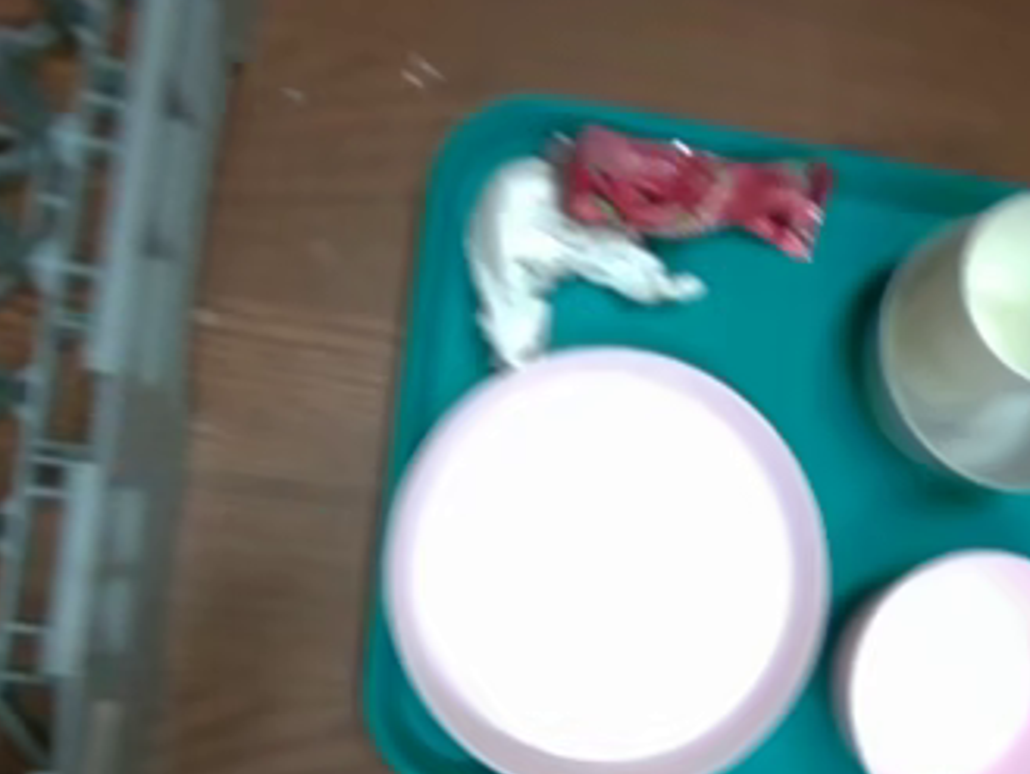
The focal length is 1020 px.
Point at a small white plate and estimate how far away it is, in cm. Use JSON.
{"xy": [605, 528], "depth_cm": 44.0}
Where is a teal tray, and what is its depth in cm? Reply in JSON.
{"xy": [771, 324], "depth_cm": 46.5}
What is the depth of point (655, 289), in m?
0.435
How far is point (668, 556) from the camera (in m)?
0.443
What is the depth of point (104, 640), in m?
0.331
